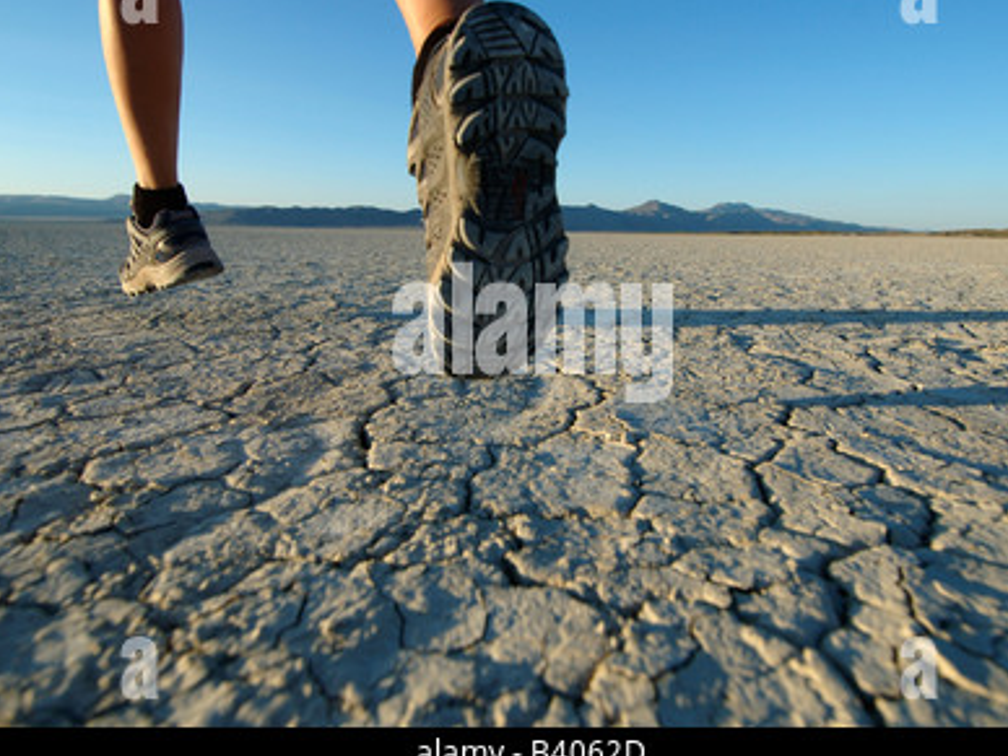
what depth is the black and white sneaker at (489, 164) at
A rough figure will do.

approx. 47 centimeters

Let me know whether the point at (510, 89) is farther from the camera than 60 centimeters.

nope

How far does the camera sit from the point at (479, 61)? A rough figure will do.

approx. 44 centimeters

